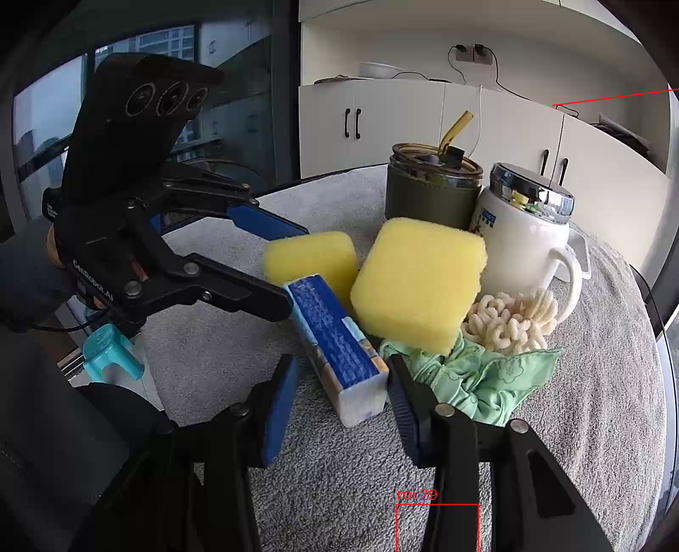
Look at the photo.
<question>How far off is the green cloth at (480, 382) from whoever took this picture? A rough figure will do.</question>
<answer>Close to 11cm.</answer>
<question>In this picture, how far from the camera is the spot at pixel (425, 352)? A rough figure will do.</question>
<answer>It's 12cm away.</answer>
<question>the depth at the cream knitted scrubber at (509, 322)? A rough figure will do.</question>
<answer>13cm from the camera.</answer>
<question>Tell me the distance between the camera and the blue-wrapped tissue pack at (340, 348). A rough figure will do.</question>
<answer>Roughly 11cm from the viewpoint.</answer>
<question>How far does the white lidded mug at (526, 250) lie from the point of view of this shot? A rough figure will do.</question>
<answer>The white lidded mug at (526, 250) sits about 15cm away.</answer>
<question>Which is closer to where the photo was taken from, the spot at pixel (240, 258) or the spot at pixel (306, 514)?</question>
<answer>It looks like the spot at pixel (306, 514) is nearer.</answer>
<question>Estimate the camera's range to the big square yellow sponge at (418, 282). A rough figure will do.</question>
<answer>About 12cm from the camera.</answer>
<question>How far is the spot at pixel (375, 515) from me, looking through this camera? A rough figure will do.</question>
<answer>Roughly 9cm.</answer>
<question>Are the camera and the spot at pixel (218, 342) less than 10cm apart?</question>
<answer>nope</answer>
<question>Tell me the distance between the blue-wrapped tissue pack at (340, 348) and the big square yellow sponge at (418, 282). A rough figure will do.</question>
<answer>About 5cm.</answer>
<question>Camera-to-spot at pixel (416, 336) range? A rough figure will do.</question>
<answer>Roughly 11cm from the viewpoint.</answer>
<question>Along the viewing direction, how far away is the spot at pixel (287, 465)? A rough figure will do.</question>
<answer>The depth is 11cm.</answer>
